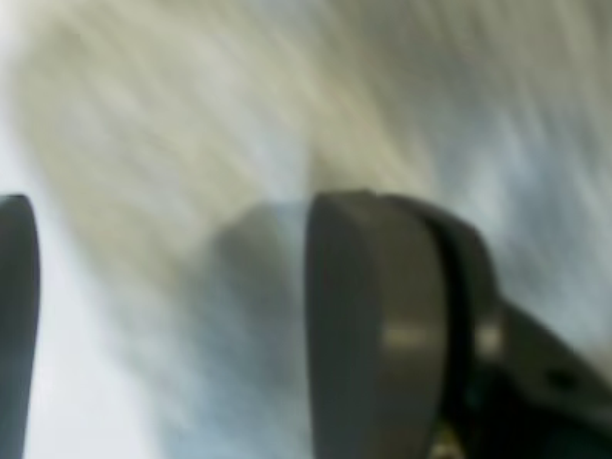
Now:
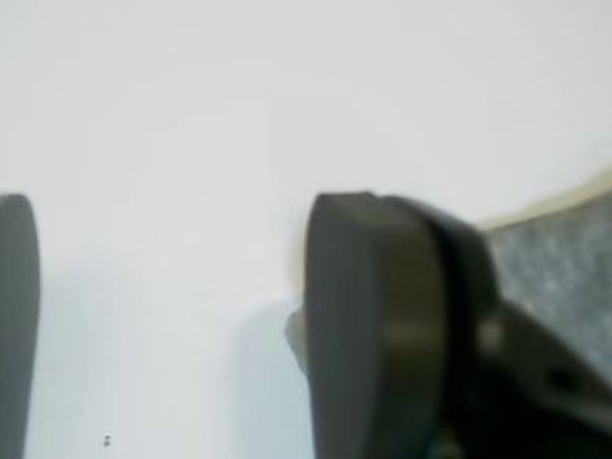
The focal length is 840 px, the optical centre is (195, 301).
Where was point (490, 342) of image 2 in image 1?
on the gripper
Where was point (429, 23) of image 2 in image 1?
out of view
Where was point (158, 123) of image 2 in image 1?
out of view
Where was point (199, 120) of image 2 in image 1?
out of view
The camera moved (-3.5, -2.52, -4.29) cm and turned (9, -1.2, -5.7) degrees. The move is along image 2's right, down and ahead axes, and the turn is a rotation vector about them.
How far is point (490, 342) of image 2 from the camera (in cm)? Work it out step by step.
Same point in image 1: it moves with the camera, so can't triangulate
Depth ≈ 8.1 cm
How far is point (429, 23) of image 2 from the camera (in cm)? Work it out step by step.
Same point in image 1: out of view, so can't triangulate
Depth ≈ 17.2 cm
